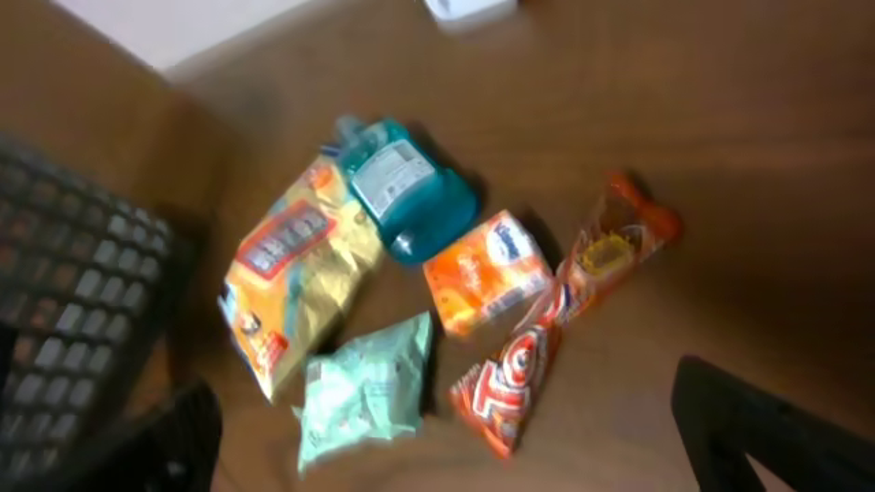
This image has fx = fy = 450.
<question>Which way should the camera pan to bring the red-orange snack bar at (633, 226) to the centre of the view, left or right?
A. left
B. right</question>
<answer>B</answer>
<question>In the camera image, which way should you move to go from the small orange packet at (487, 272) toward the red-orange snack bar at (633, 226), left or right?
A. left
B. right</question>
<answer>B</answer>
